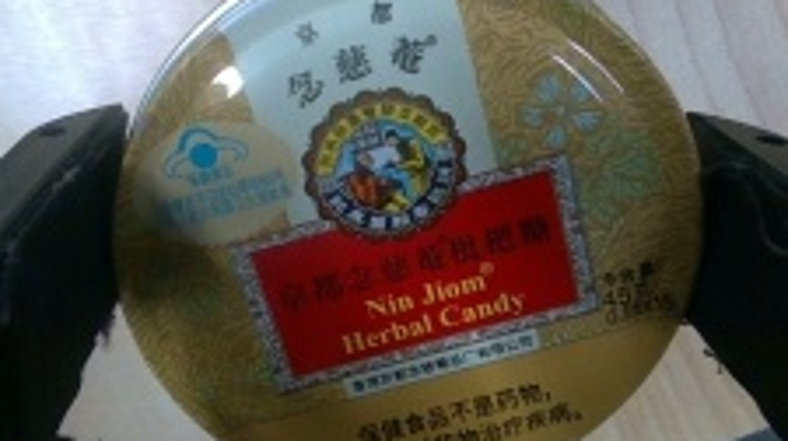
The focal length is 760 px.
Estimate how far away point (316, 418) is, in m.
0.09
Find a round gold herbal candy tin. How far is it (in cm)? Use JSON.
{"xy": [408, 204], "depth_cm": 8.4}
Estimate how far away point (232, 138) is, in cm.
8.2
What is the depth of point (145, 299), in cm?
8.8
